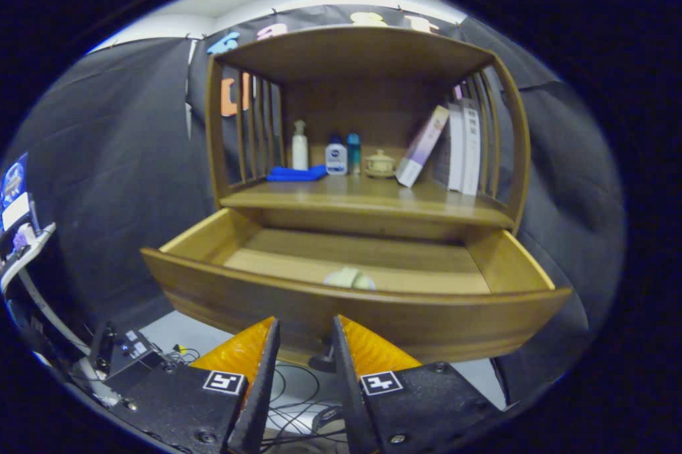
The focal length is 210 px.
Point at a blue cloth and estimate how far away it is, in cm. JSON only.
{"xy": [297, 173], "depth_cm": 52.8}
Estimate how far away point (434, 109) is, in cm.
34.2
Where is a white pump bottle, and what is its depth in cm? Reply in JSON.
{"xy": [300, 147], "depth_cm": 58.2}
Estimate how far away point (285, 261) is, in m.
0.396
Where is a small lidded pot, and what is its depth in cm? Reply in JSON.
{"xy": [379, 164], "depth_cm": 51.3}
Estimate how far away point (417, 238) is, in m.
0.450
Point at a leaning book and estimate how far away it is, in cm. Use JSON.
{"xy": [422, 154], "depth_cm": 39.1}
